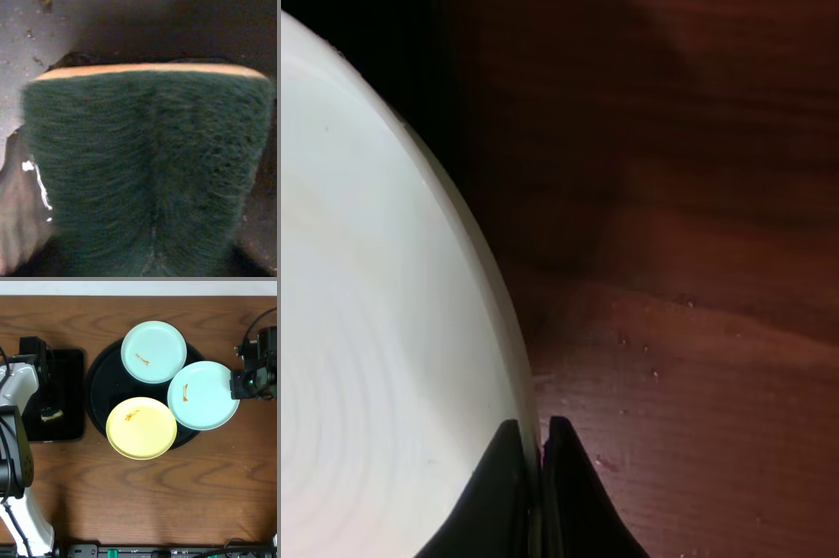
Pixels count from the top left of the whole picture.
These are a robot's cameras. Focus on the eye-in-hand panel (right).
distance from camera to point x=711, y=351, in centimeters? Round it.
Approx. 18 centimeters.
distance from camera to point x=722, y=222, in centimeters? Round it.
Approx. 17 centimeters.
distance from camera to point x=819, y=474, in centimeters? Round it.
Approx. 18 centimeters.
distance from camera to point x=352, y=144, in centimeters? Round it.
Approx. 12 centimeters.
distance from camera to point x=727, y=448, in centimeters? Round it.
Approx. 18 centimeters.
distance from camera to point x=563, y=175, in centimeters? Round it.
Approx. 18 centimeters.
